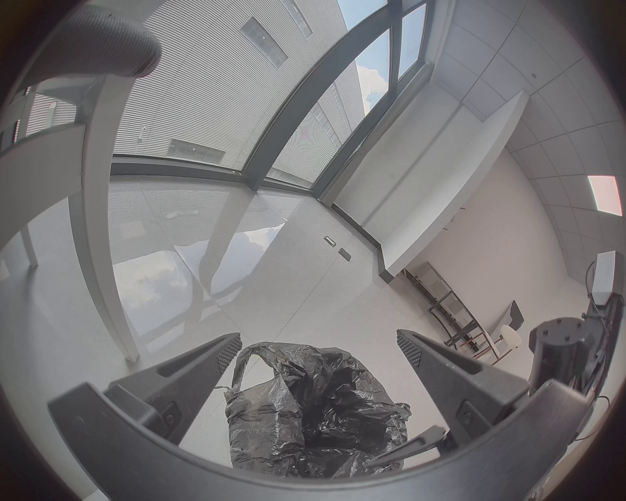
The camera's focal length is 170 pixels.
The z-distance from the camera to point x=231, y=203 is 0.9 meters.
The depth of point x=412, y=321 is 1.3 meters.
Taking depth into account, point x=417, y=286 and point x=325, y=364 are 2.8 meters apart.
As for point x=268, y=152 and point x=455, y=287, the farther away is point x=455, y=287.
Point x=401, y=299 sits 1.5 meters from the camera.
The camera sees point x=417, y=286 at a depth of 2.5 meters.
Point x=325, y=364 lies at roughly 0.2 meters from the camera.
